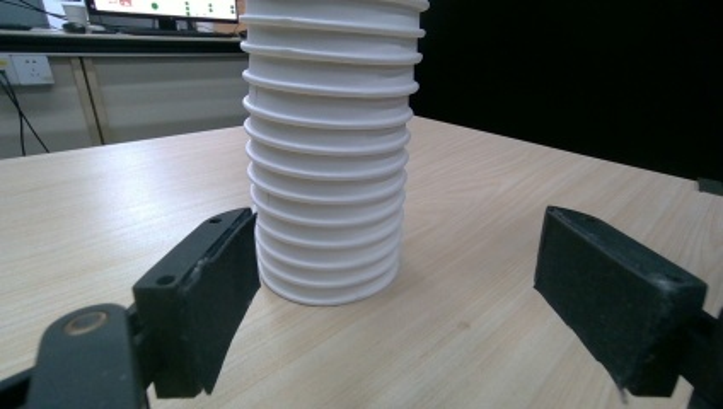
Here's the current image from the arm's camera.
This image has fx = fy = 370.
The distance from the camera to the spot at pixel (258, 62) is 16 cm.
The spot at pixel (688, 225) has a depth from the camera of 31 cm.
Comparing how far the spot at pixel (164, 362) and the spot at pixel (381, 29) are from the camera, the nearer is the spot at pixel (164, 362).
